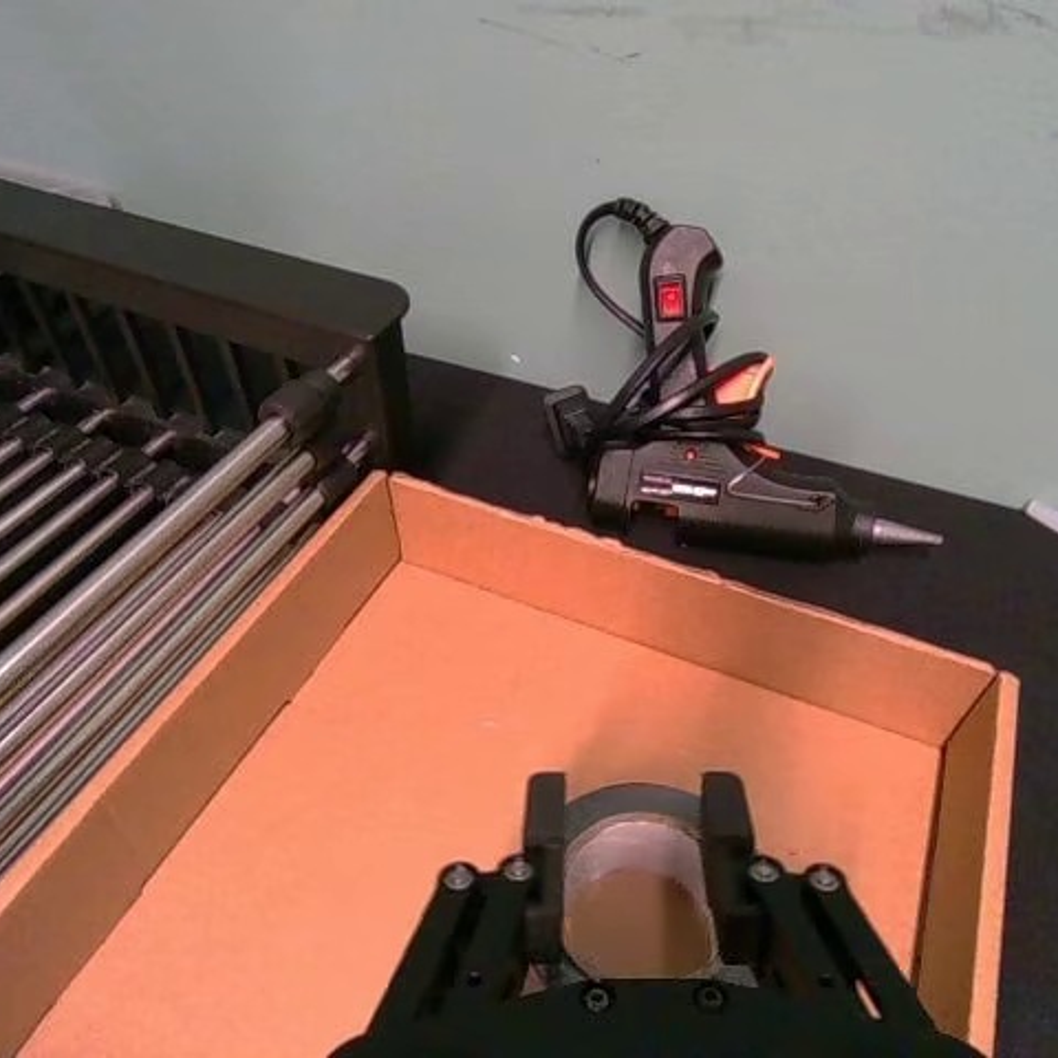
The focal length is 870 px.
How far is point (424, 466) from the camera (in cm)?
34.9
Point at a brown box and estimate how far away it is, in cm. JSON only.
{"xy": [225, 898], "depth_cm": 22.3}
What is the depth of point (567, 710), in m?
0.269
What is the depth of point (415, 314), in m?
0.389
